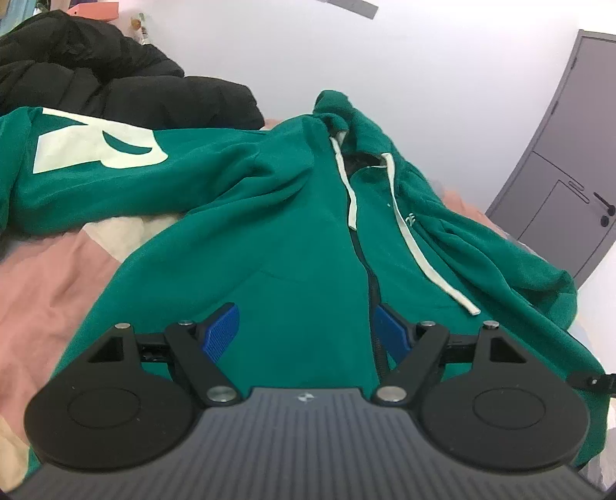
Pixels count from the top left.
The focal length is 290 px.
the spot at pixel 265,115 camera depth: 1.5 meters
distance between the spot at pixel 534,103 and the spot at pixel 297,40: 1.5 meters
the spot at pixel 534,103 distance from viewpoint: 1.2 meters
farther target (the spot at pixel 69,199, the spot at pixel 547,285): The spot at pixel 547,285
nearer of the spot at pixel 297,40 and the spot at pixel 202,448: The spot at pixel 202,448
the spot at pixel 547,285 to the spot at pixel 202,448 dist: 0.6 meters
